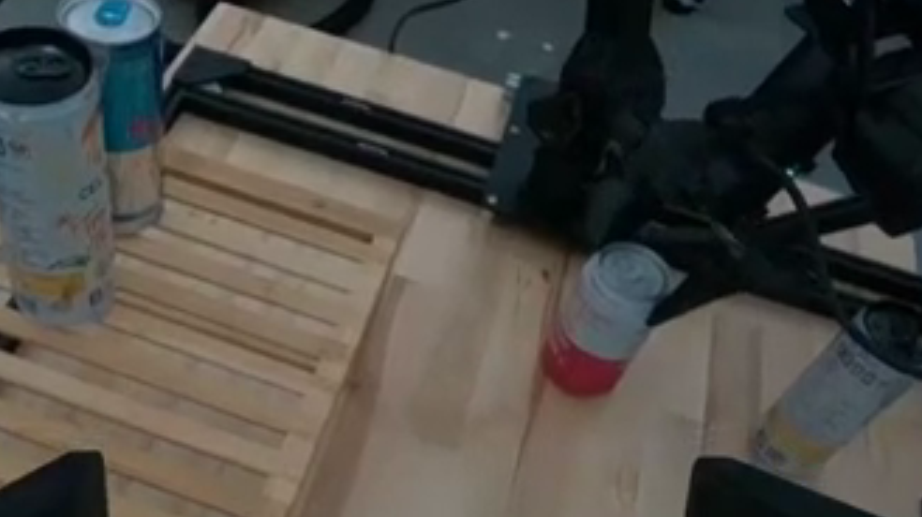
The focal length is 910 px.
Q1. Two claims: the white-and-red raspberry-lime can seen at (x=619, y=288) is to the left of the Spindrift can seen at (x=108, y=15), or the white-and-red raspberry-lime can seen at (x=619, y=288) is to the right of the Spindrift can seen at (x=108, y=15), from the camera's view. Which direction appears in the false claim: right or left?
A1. left

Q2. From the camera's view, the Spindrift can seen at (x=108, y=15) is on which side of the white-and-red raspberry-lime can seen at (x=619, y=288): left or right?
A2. left

